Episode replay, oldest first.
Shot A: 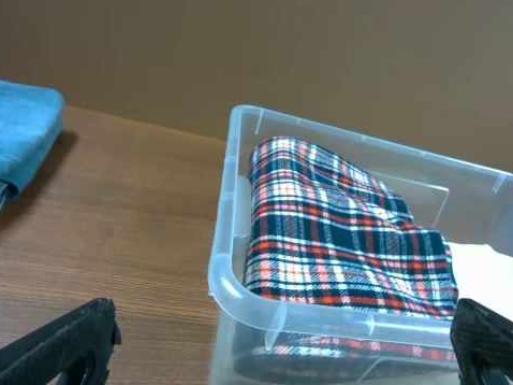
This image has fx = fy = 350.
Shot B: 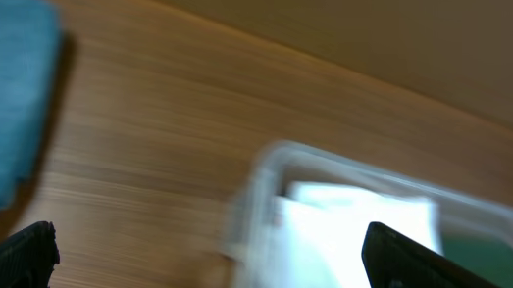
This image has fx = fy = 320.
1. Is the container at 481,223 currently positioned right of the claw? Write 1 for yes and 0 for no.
1
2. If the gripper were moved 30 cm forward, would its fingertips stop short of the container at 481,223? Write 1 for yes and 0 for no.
0
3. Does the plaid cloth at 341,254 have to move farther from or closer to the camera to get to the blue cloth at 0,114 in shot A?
farther
